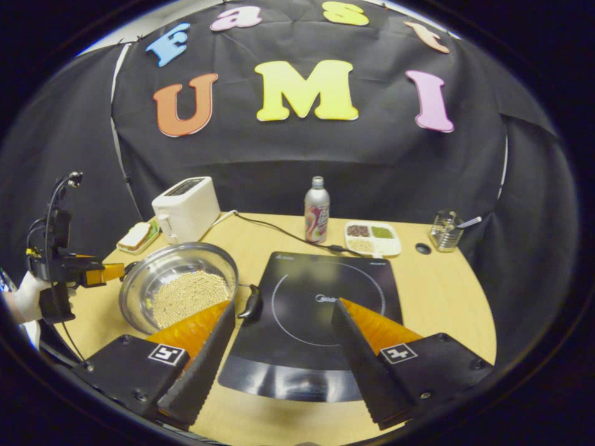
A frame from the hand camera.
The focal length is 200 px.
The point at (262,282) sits 38.6 centimetres from the camera.
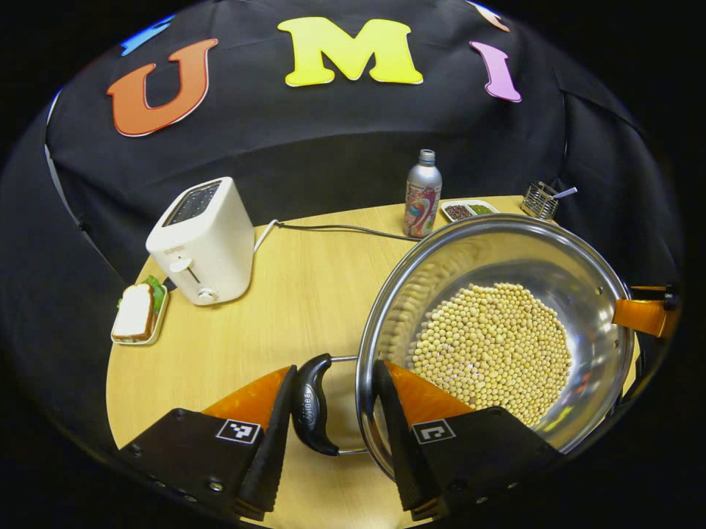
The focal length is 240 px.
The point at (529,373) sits 14.1 centimetres from the camera.
